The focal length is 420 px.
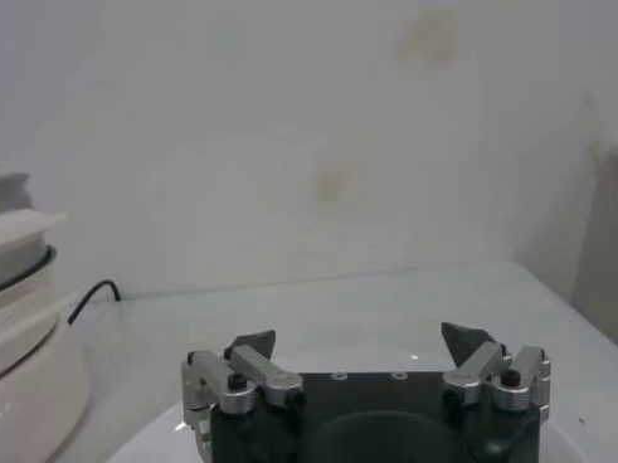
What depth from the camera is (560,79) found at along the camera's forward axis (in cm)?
52.6

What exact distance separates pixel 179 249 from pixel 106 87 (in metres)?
0.239

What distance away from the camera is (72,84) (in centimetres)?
57.3

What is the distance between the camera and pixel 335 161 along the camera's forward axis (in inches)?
22.77

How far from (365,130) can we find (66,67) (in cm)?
40.1

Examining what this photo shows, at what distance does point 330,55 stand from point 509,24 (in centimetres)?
23.2

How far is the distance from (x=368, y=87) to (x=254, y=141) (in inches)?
6.66

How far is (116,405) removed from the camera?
0.405 meters

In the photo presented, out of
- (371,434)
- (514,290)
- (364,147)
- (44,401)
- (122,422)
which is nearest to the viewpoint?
(371,434)

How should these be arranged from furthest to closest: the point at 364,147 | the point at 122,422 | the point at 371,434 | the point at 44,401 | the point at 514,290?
the point at 364,147
the point at 514,290
the point at 122,422
the point at 44,401
the point at 371,434

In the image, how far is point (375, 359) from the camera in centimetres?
38.0

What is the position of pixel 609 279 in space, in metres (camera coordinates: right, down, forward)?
(0.460, 0.074, 0.595)

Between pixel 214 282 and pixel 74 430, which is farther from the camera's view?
pixel 214 282

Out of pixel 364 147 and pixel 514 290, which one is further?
pixel 364 147

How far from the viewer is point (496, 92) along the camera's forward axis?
0.538 m

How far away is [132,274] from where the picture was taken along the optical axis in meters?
0.651

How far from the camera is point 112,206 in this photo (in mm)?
621

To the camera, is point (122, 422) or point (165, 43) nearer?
point (122, 422)

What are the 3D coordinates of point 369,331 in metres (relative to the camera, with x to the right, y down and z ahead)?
(0.069, 0.113, 0.465)

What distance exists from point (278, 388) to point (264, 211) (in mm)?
474

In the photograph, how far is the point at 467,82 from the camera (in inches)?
21.13

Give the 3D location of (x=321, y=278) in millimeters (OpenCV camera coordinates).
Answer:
(20, 72, 630)

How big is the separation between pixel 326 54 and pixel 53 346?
440mm
